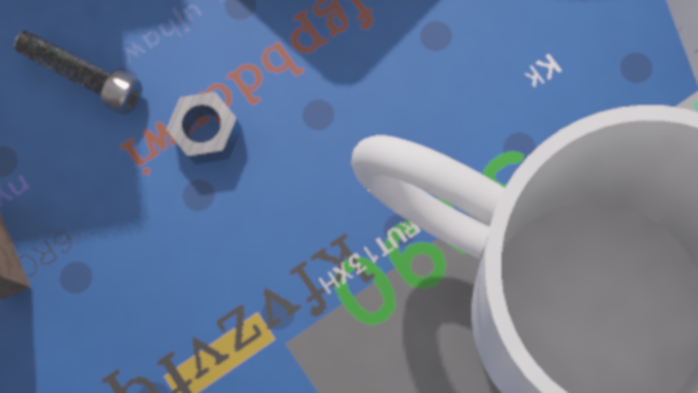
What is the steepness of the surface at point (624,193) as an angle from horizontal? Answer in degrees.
90
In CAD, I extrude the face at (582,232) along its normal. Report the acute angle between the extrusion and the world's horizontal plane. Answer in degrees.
90
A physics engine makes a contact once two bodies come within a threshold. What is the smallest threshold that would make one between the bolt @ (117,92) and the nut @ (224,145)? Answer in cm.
1.5
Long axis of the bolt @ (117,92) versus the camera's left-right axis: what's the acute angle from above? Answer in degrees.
29
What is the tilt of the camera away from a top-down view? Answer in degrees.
15
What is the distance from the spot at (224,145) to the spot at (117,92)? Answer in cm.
3.8
